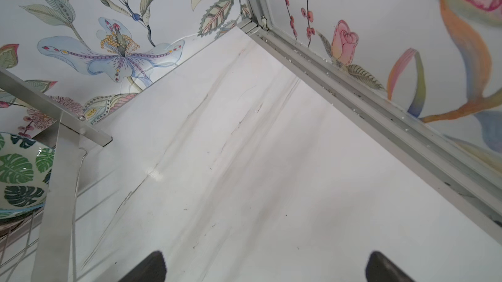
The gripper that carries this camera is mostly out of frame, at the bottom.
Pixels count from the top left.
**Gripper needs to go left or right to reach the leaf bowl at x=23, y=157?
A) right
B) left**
B

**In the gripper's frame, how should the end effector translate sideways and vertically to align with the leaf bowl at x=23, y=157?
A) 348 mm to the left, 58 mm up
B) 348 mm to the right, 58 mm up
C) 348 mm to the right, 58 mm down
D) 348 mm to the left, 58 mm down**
D

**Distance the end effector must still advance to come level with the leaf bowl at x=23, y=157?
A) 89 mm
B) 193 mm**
B

